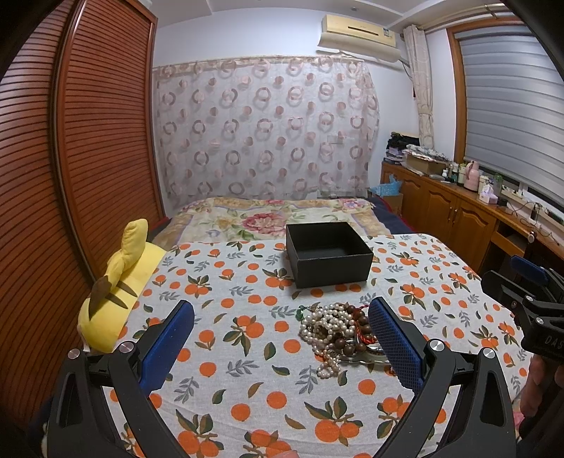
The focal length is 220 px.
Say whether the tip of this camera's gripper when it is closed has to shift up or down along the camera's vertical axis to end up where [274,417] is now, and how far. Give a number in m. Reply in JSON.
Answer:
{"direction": "down", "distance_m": 0.144}

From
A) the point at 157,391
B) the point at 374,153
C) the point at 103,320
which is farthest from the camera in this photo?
the point at 374,153

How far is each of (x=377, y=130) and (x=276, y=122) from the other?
110.5cm

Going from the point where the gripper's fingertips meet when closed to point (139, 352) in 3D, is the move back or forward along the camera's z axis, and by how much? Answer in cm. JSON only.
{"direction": "back", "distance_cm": 7.0}

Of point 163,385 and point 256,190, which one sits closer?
point 163,385

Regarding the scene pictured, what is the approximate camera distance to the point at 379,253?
0.435 m

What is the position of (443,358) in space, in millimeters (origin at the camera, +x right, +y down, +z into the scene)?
(57, 42, 52)

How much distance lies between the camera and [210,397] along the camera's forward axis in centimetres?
18.0

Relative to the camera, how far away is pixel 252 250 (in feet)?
1.479

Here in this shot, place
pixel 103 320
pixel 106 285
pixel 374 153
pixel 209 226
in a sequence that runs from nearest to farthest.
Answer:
1. pixel 103 320
2. pixel 106 285
3. pixel 209 226
4. pixel 374 153

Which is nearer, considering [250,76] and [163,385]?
[163,385]

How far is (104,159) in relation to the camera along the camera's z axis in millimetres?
629

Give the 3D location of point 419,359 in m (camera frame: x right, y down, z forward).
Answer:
(0.050, 0.044, 0.059)

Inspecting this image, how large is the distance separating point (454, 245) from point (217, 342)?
1.676 meters

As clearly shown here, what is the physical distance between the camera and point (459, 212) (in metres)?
1.160

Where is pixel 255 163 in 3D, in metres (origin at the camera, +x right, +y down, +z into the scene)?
(-0.264, -0.765, 2.060)

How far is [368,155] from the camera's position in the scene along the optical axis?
6.808 ft

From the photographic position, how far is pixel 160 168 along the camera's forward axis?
1.946 m

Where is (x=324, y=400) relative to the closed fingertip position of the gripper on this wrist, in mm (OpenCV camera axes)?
(46, 135, 50)

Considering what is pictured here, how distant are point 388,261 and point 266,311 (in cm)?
27.0

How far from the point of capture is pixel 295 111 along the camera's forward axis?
1856 mm

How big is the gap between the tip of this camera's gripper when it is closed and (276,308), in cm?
18.9

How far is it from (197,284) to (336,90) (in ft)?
7.321

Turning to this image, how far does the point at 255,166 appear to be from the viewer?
207.5cm

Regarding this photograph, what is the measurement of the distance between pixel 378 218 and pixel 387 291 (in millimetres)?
1075

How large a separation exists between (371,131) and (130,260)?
7.696ft

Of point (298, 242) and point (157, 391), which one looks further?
point (298, 242)
